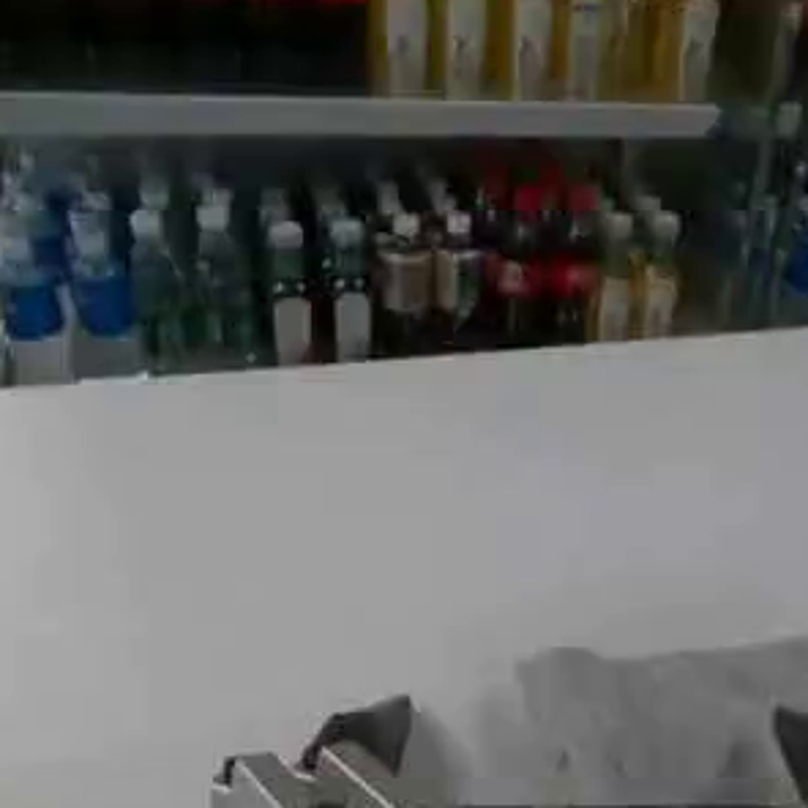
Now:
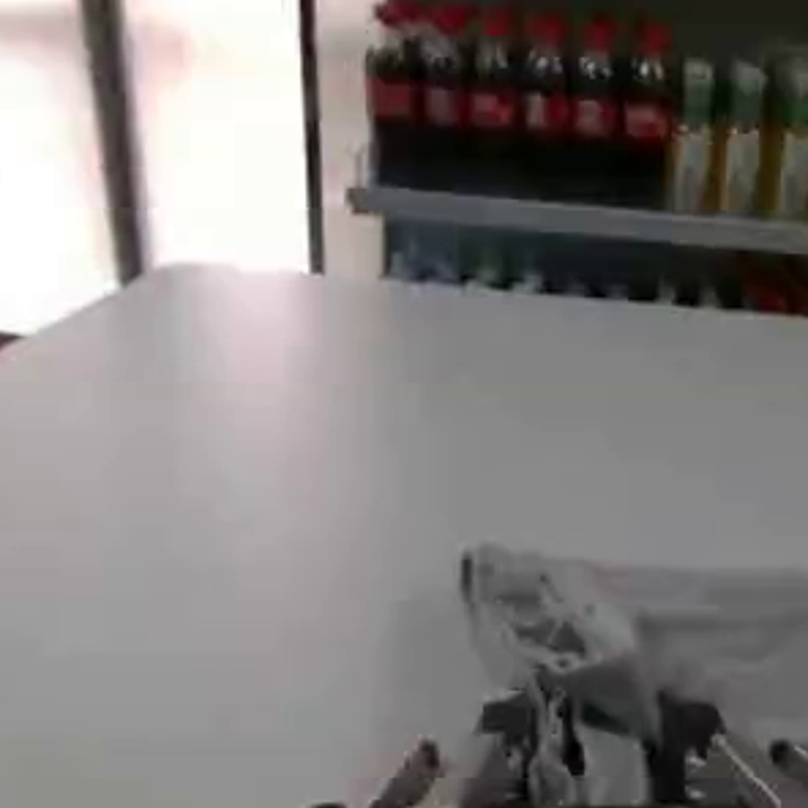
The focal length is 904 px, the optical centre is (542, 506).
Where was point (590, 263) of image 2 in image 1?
[286, 159]
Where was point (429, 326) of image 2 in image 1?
[268, 503]
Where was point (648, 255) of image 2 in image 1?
[356, 146]
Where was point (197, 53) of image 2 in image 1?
out of view
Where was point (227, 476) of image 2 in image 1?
out of view
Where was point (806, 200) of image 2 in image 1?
[544, 67]
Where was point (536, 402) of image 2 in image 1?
[586, 707]
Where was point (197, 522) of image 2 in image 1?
out of view
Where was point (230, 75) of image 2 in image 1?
out of view
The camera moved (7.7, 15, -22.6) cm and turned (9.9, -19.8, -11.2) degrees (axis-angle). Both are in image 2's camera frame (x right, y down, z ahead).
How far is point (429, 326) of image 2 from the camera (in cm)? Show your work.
In image 1: (268, 503)
Lens distortion: small
With the camera's turn undone = (268, 503) rotated by (-9.9, 19.8, 11.2) degrees = (576, 636)
Disparity in y = 636 − 326 = 310 px
Pixels from centre = 636 − 506 = 130 px
Depth = (focal length × move down − pixels from centre × move ahead) ÷ disparity = (904 × 15 − 130 × (-22.6)) ÷ 310 = (13560 − (-2938)) ÷ 310 = 16498 ÷ 310 = 53.2 cm
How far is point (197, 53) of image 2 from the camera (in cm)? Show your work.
In image 1: out of view, so can't triangulate
Depth ≈ 182.7 cm
